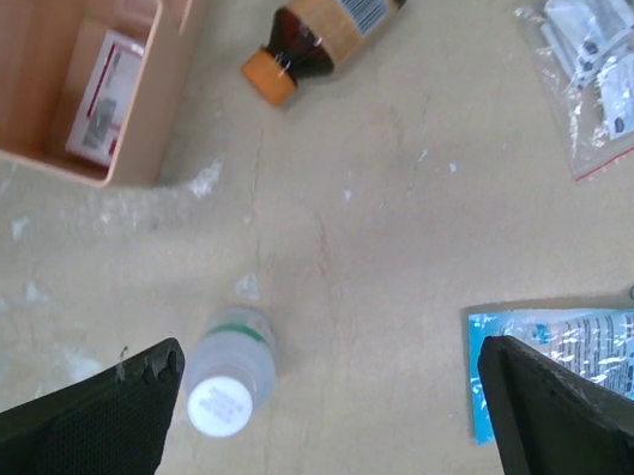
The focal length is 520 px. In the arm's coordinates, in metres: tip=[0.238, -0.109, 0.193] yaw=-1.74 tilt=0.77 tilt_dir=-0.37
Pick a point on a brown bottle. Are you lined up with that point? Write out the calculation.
Brown bottle: at (340, 11)
Going straight down, the gripper lands at: (301, 277)
Offset right in the picture ≈ 0.018 m
Offset up in the picture ≈ 0.146 m
Picture right, in the arm's axes = (cos(yaw), sin(yaw)) = (cos(-1.74), sin(-1.74)) = (-0.168, -0.986)
Picture up, in the arm's axes = (-sin(yaw), cos(yaw)) = (0.986, -0.168)
Move = offset right * picture right + offset up * picture up = 0.018 * (-0.168, -0.986) + 0.146 * (0.986, -0.168) = (0.141, -0.042) m
Target = tip + move = (0.238, -0.109) + (0.141, -0.042) = (0.379, -0.151) m
Distance to move = sqrt(0.141^2 + (-0.042)^2) = 0.147 m
Lined up (within 0.02 m)? 0.147 >= 0.02, so no
